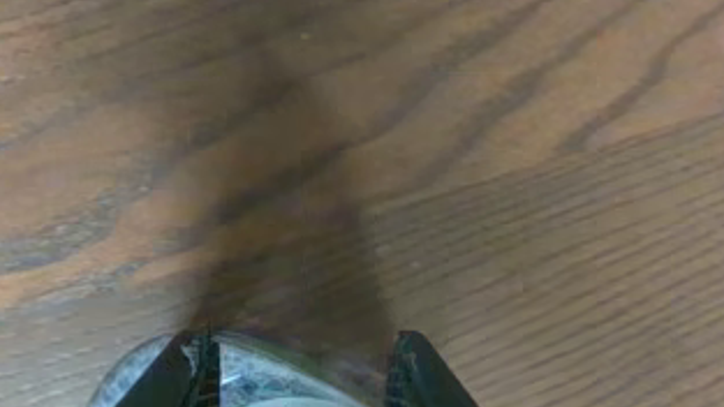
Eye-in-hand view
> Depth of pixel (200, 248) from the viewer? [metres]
Pixel (200, 248) sits about 0.226 m away.
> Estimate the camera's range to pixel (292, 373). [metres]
Around 0.225 m.
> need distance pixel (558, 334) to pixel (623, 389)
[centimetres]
Straight line: 2.6 cm.
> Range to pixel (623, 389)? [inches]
The camera is 9.7 in from pixel (623, 389).
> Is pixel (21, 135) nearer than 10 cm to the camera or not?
No
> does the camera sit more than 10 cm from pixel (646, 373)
Yes
